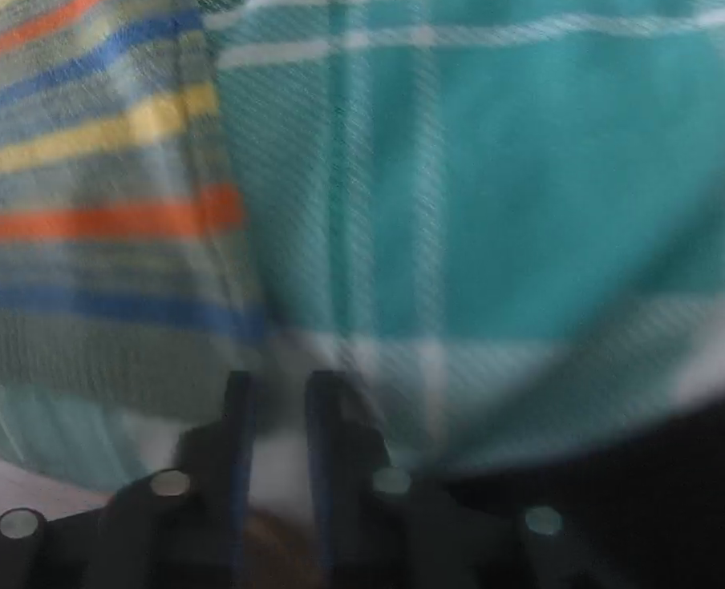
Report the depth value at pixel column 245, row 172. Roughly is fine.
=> 10 centimeters
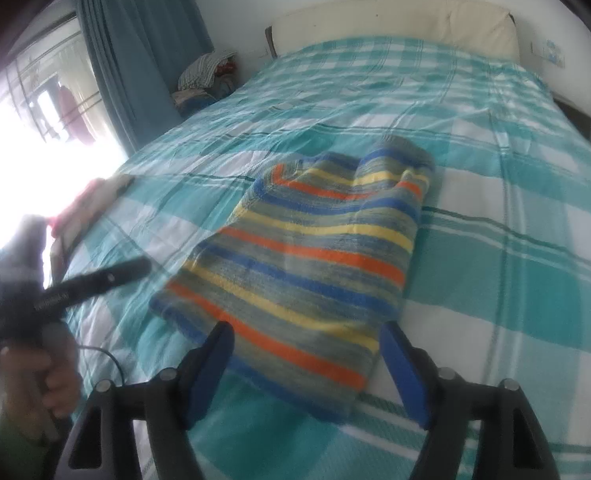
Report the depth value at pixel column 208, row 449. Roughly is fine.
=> 10 centimeters
